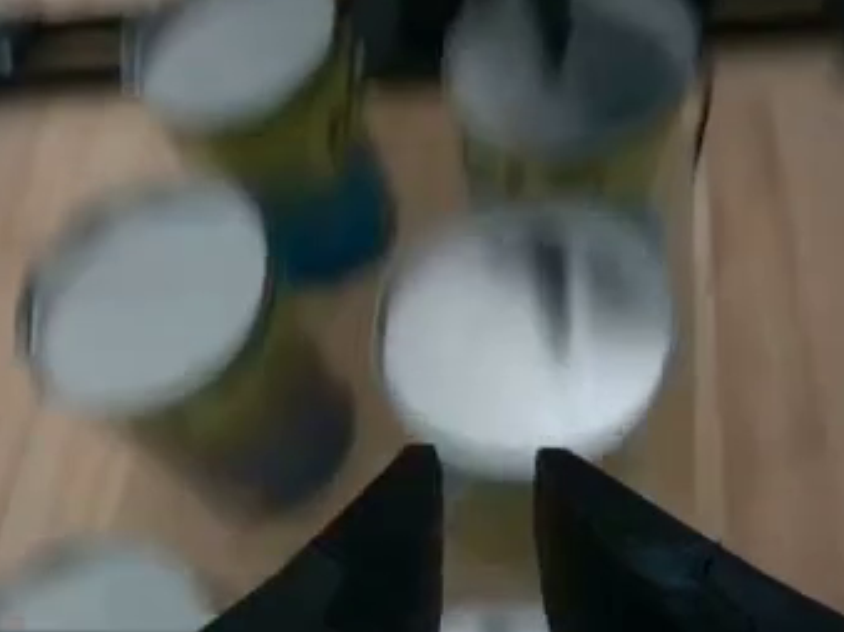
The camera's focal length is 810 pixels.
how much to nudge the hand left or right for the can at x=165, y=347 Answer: 74 mm left
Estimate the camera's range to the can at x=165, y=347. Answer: ~195 mm
